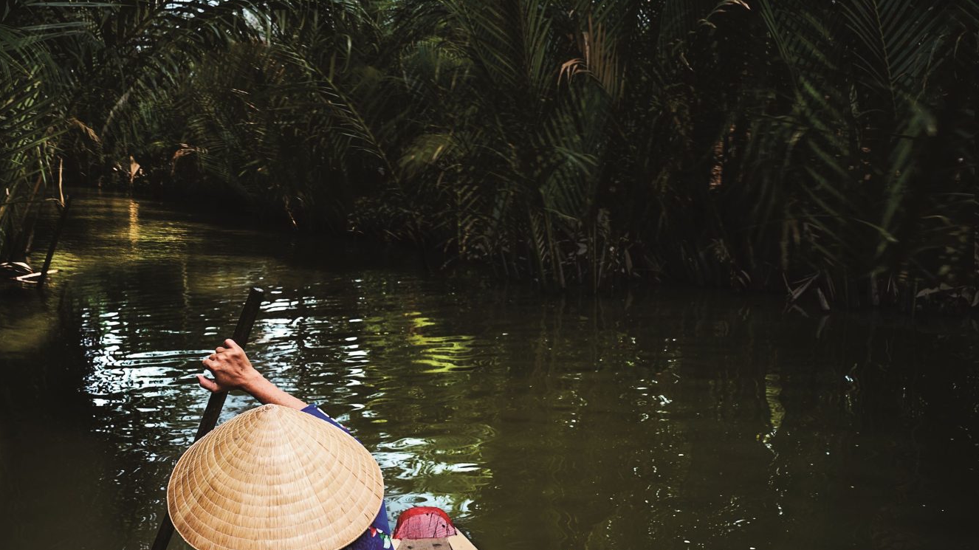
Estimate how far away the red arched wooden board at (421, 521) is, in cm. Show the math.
Edges: (393, 532), (456, 529)
Real span ≈ 23.1 cm
Span in pixels = √((456 − 393)² + (532 − 529)²) = 63 px
Focal length ≈ 930 px
Distance from the camera = focal length × real span ÷ span in pixels = 930 × 23.1 ÷ 63 = 341.0 cm
